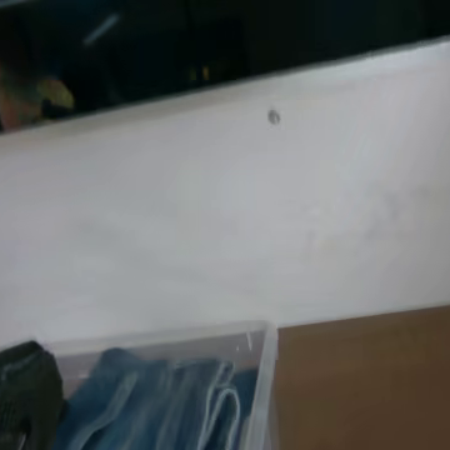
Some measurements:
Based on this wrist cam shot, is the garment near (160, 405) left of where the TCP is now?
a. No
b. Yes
b. Yes
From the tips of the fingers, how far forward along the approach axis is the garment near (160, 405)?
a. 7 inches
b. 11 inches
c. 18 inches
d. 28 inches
a. 7 inches
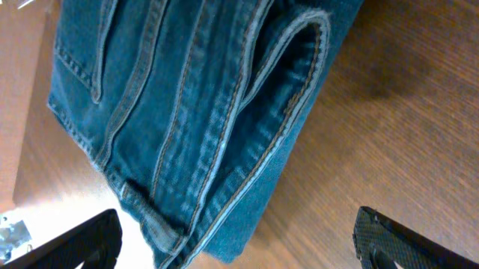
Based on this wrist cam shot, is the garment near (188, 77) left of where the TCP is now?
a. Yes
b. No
a. Yes
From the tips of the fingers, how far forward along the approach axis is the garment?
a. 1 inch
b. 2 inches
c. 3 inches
b. 2 inches
